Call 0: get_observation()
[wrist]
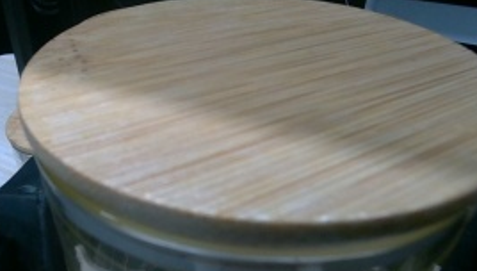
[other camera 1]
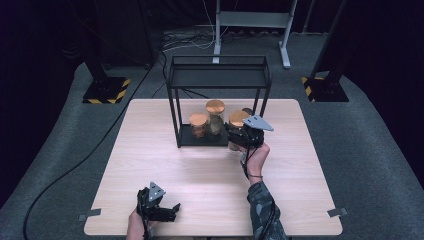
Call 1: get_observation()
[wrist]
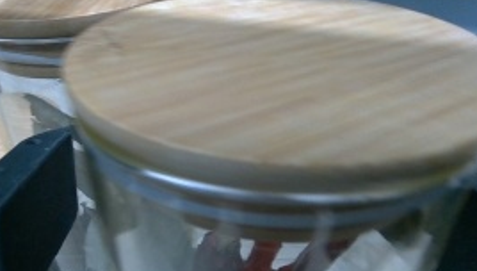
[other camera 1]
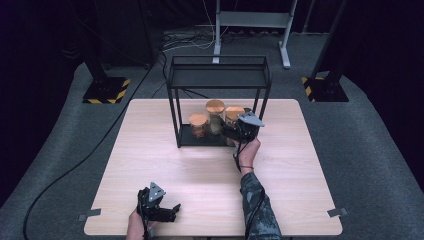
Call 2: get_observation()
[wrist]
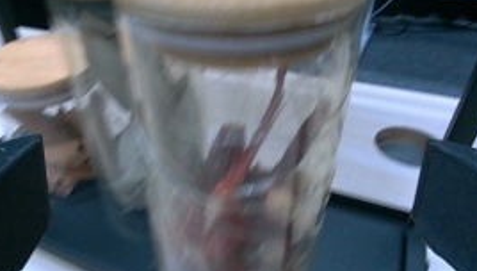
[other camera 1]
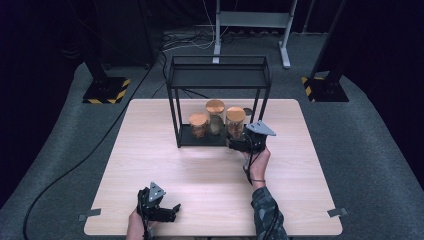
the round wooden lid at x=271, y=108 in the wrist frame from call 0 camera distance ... 6 cm
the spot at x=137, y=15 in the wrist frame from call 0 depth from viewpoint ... 9 cm
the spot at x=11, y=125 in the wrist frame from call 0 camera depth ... 21 cm
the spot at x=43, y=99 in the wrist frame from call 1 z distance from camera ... 9 cm
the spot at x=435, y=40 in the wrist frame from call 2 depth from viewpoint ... 190 cm
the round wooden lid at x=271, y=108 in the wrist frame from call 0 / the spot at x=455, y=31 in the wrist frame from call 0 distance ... 195 cm
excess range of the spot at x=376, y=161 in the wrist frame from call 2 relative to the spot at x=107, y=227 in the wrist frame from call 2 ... 7 cm
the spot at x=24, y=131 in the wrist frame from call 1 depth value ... 10 cm
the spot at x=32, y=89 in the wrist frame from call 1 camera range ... 10 cm
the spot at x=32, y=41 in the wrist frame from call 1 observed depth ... 9 cm
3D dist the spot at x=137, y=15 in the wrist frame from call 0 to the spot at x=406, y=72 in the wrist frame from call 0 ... 6 cm
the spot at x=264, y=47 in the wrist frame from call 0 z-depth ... 8 cm
